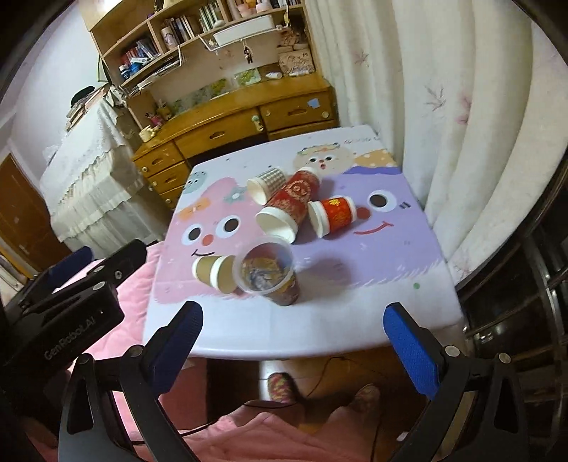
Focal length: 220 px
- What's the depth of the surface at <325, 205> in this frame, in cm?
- Roughly 47.3cm
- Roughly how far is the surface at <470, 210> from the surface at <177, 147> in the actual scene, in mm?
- Roughly 1680mm
